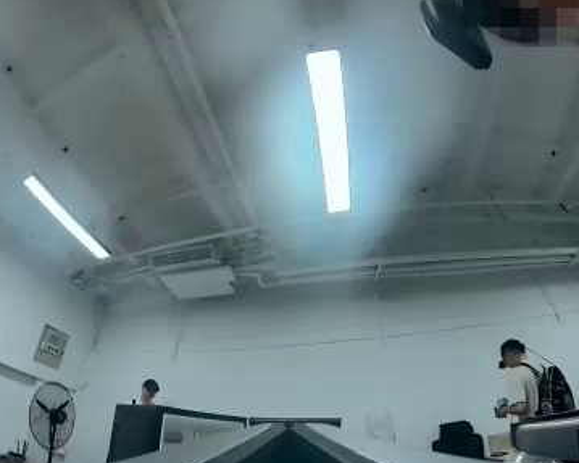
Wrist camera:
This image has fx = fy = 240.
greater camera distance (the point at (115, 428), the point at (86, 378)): the point at (86, 378)
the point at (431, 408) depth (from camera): 1.83 meters
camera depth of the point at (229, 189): 2.90 meters
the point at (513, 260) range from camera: 2.40 meters
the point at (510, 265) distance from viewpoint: 2.43 meters
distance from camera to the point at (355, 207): 3.27 meters
